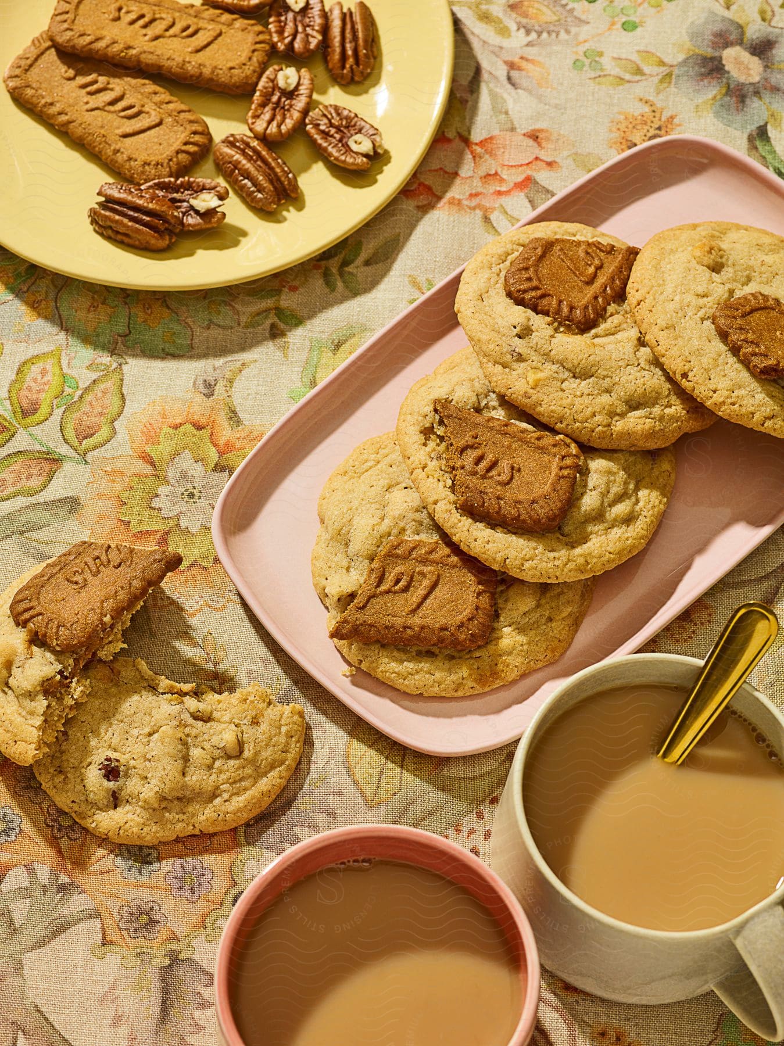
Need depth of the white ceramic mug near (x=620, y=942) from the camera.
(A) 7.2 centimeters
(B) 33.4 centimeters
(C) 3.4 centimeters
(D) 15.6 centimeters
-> (B)
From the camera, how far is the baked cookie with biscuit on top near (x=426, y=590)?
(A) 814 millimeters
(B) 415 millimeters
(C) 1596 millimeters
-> (B)
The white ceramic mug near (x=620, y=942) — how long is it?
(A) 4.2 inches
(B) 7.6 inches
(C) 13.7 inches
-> (A)
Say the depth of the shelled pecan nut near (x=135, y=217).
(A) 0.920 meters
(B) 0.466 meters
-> (B)
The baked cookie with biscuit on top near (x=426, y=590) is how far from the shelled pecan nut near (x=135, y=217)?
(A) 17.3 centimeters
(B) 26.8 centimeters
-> (A)
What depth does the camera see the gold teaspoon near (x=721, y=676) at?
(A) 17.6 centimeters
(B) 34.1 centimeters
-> (B)
